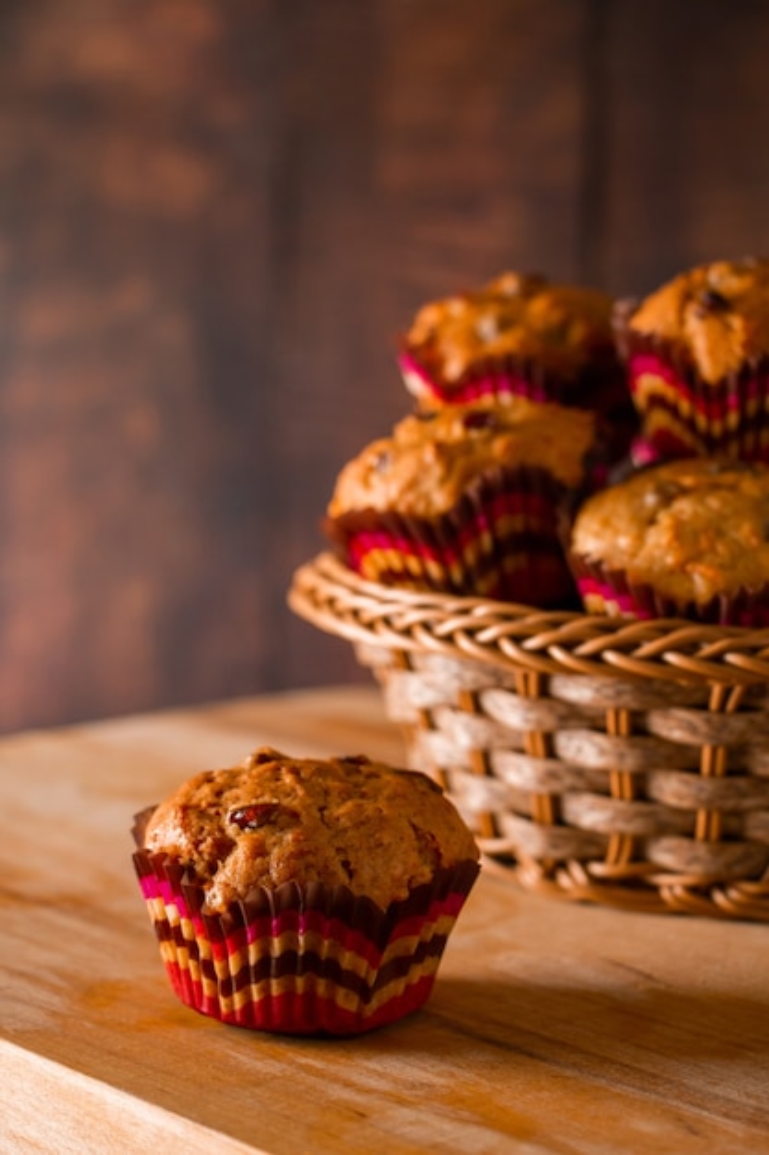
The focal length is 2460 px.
Input: Can you tell whether the muffin near (303, 892) is broader than 0.1 m? True or false?
Output: false
Input: Estimate the real-world distance between the red and yellow striped liner near (301, 951) and the muffin near (303, 892). Use metres. Reply in plain English.
Output: About 0.013 m apart.
Input: distance from camera to the golden brown muffin crust near (310, 829) (metres)? Reply in plain English.
Output: I'd say 0.506 m.
